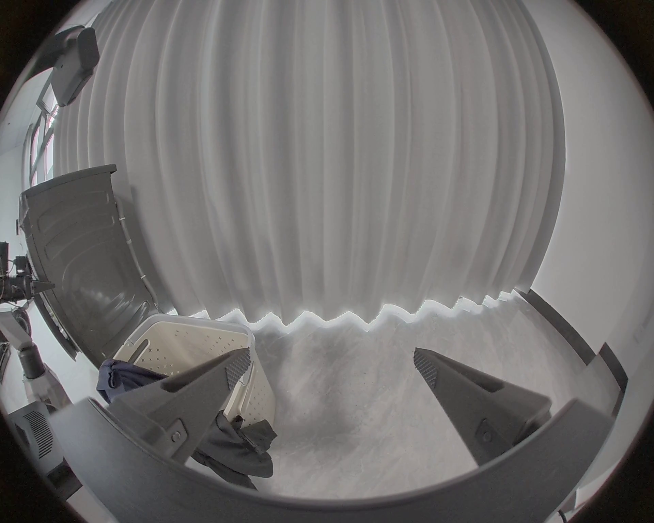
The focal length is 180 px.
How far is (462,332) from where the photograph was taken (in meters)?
0.71

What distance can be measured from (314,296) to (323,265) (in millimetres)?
167

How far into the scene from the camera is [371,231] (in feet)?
2.10

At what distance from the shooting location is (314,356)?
672 mm

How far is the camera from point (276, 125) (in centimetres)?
45.2

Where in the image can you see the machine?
(82, 273)

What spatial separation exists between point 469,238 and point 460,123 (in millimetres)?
476

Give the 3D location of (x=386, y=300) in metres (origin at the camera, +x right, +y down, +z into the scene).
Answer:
(0.280, 0.186, 0.810)

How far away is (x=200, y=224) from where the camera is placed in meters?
0.64

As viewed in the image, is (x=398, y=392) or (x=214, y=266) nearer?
(x=398, y=392)

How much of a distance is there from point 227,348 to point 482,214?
1.04 metres

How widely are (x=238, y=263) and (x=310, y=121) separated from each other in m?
0.57

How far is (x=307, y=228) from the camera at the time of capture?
25.70 inches

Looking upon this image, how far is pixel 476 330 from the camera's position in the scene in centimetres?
70.5

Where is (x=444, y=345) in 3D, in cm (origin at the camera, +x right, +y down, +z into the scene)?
(52.3, 37.8, 66.2)

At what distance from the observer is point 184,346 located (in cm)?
43.4

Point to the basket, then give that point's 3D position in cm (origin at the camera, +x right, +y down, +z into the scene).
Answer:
(184, 341), at (-43.3, 24.3, 42.2)

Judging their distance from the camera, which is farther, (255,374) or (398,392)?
(398,392)

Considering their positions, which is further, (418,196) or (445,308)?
(445,308)
